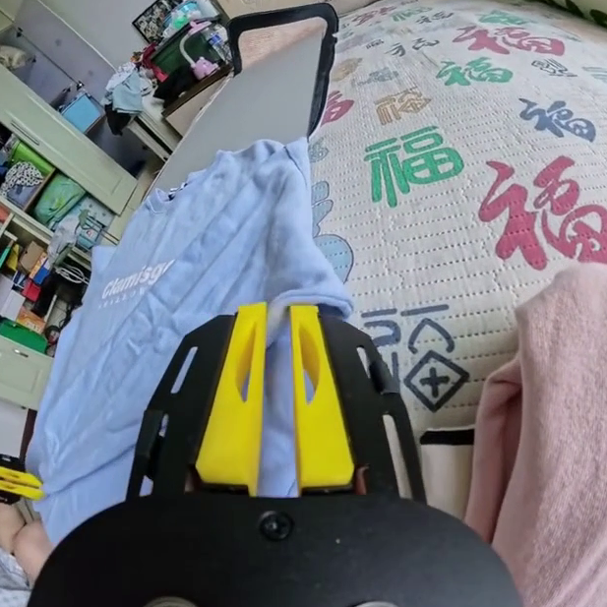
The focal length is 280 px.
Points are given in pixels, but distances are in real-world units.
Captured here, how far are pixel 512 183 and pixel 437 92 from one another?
0.196 meters

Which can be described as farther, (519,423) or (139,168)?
(139,168)

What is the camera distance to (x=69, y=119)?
1505 mm

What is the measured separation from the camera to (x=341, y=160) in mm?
299

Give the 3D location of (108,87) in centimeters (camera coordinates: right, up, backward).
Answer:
(-121.9, 142.1, -118.3)

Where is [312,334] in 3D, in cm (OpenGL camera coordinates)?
(0.3, -1.1, -10.0)

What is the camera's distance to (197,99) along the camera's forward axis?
4.255ft

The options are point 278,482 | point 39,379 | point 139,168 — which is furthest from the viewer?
point 139,168

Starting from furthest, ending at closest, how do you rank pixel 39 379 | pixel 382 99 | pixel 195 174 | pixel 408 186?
1. pixel 39 379
2. pixel 195 174
3. pixel 382 99
4. pixel 408 186

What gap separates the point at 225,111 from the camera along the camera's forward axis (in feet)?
2.173

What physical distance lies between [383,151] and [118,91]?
1958 mm

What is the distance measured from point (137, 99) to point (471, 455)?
2.163 meters

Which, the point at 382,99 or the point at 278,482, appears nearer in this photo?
the point at 278,482

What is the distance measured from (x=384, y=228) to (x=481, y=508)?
0.207 m

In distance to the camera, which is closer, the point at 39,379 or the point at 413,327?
the point at 413,327

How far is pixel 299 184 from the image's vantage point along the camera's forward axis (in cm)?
28.0

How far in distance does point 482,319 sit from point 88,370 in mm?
490

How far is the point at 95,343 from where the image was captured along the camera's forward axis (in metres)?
0.363

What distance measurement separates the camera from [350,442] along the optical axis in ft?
0.215

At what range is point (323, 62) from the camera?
1.744 ft

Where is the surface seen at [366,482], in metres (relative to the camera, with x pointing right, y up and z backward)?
(0.015, -0.041, -0.056)

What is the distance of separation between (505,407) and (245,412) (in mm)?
130

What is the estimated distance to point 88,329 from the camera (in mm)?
411
